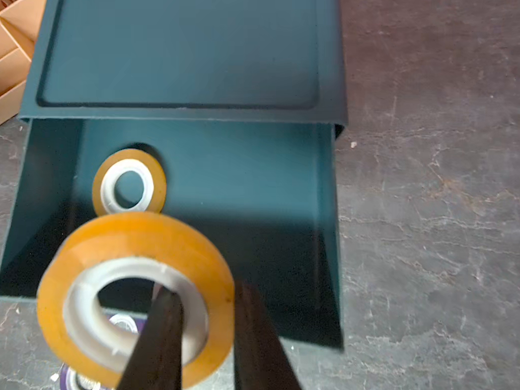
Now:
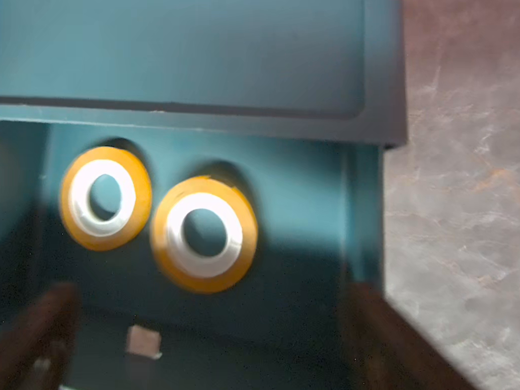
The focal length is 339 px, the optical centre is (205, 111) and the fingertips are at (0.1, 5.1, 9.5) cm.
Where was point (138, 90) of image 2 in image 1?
[163, 95]
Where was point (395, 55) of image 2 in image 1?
[337, 65]
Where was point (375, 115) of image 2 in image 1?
[327, 105]
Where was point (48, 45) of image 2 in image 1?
[98, 66]
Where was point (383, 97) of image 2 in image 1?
[332, 93]
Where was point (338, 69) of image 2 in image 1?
[302, 76]
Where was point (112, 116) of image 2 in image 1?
[147, 112]
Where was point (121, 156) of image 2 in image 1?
[143, 156]
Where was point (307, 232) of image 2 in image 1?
[289, 211]
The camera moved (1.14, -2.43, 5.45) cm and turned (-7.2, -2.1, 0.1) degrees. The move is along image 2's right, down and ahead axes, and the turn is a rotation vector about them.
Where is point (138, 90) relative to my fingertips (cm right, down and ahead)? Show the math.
Match in image 1: (163, 95)
Lens distortion: small
Without the rotation = (163, 95) rotated by (7.2, 2.1, -0.1) degrees = (175, 52)
Parallax in y = 52 - 90 = -38 px
Pixels from centre = 52 - 111 = -59 px
Depth = (focal length * move down - pixels from centre * move ahead) / parallax = (339 * (-2.43) - (-59) * 5.45) / (-38) = (-823.77 - (-321.55)) / (-38) = -502.22 / (-38) = 13.2 cm
Right of the camera = (x - centre x) * depth / focal length = (138 - 205) * 13.2 / 339 = -2.6 cm
Down from the camera = (y - centre y) * depth / focal length = (90 - 111) * 13.2 / 339 = -0.8 cm
Offset = (right, down, depth) - fingertips = (-2.6, -0.8, 13.2) - (0.1, 5.1, 9.5) = (-2.7, -5.9, 3.7) cm
Between the fingers? no
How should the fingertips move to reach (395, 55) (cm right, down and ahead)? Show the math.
Match in image 1: (337, 65)
Lens distortion: small
Without the rotation = (337, 65) rotated by (7.2, 2.1, -0.1) degrees = (355, 19)
Parallax in x = 355 - 395 = -40 px
Pixels from centre = 355 - 205 = 150 px
Depth = (focal length * move right - pixels from centre * move ahead) / parallax = (339 * 1.14 - 150 * 5.45) / (-40) = (386.46 - 817.5) / (-40) = -431.04 / (-40) = 10.8 cm
Right of the camera ≈ 6.1 cm
Down from the camera ≈ -1.6 cm
Offset = (right, down, depth) - fingertips = (6.1, -1.6, 10.8) - (0.1, 5.1, 9.5) = (6.0, -6.7, 1.3) cm
Between the fingers? no
